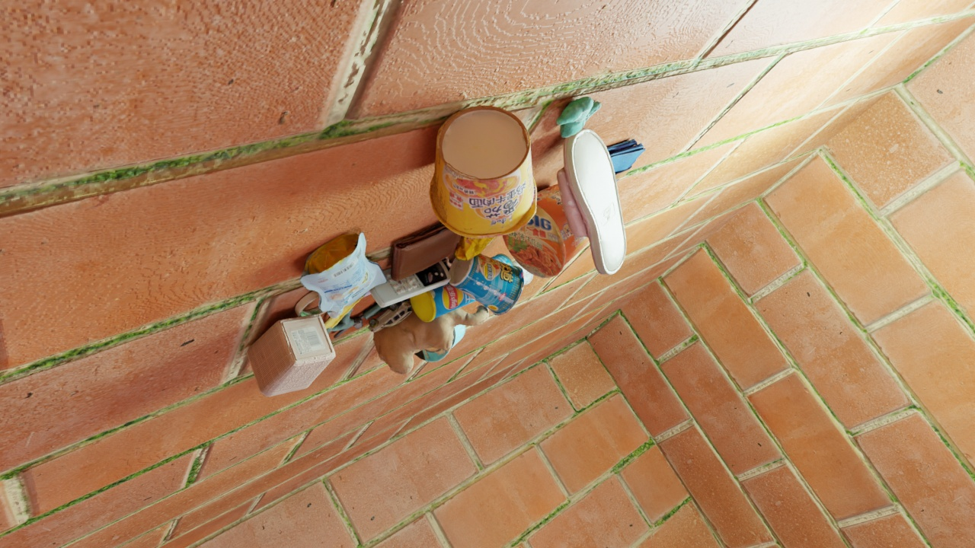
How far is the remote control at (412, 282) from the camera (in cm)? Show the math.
Edge pixels: (371, 294), (451, 264)
Physical span across the line of sight: about 14.4 cm
Span in the image = sqrt((451 - 371)^2 + (294 - 264)^2) = 85 px
Focal length: about 700 px
Depth = focal length * physical span / span in the image = 700 * 14.4 / 85 = 118.6 cm
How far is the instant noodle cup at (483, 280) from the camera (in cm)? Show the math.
Edge pixels: (452, 263), (519, 296)
Physical span across the line of sight: about 13.3 cm
Span in the image = sqrt((519 - 452)^2 + (296 - 263)^2) = 75 px
Depth = focal length * physical span / span in the image = 700 * 13.3 / 75 = 124.1 cm
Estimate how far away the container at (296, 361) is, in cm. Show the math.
Edge pixels: (252, 368), (331, 340)
Physical span across the line of sight: about 13.1 cm
Span in the image = sqrt((331 - 252)^2 + (368 - 340)^2) = 84 px
Depth = focal length * physical span / span in the image = 700 * 13.1 / 84 = 109.2 cm
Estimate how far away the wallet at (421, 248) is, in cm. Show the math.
Edge pixels: (390, 266), (460, 236)
Physical span across the line of sight: about 12.2 cm
Span in the image = sqrt((460 - 390)^2 + (266 - 236)^2) = 76 px
Depth = focal length * physical span / span in the image = 700 * 12.2 / 76 = 112.4 cm
